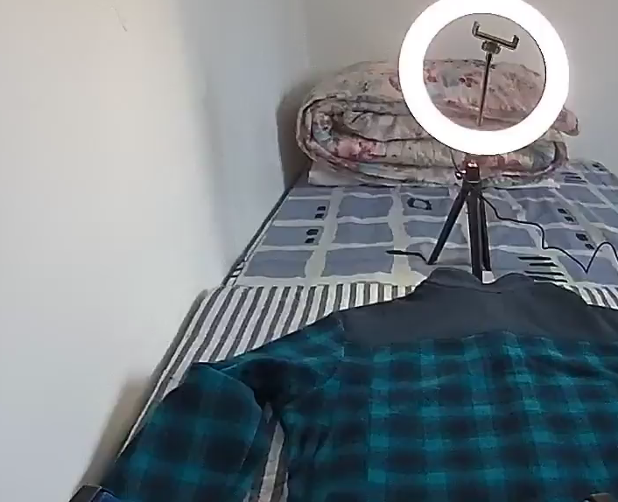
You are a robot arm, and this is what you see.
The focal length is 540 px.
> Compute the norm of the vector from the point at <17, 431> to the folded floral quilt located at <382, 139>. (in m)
Roughly 1.211m in a straight line.
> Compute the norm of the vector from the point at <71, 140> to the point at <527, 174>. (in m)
Roughly 1.264m in a straight line.
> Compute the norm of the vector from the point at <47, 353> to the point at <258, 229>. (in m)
Roughly 0.804m in a straight line.
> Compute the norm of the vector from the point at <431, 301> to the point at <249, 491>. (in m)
Roughly 0.422m in a straight line.
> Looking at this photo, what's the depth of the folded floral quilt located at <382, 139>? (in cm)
Around 144.9cm.
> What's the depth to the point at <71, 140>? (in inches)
I'd say 22.4in.
